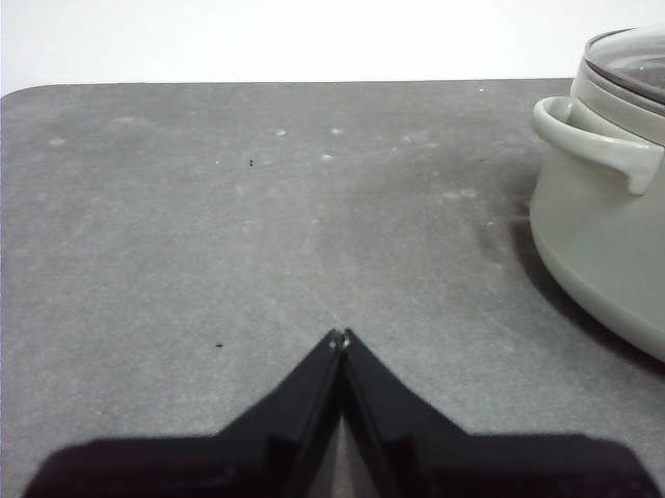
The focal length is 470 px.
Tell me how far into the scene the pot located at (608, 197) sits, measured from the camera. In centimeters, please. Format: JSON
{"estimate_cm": 24.0}
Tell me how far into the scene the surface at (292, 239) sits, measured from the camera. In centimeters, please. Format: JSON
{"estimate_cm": 36.1}
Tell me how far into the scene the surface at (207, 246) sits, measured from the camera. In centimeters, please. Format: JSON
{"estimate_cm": 35.1}
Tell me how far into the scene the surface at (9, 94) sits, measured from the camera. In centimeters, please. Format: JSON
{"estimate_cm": 64.2}
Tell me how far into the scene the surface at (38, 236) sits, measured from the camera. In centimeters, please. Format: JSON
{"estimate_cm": 35.9}
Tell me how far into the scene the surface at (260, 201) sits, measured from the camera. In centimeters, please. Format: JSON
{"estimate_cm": 40.7}
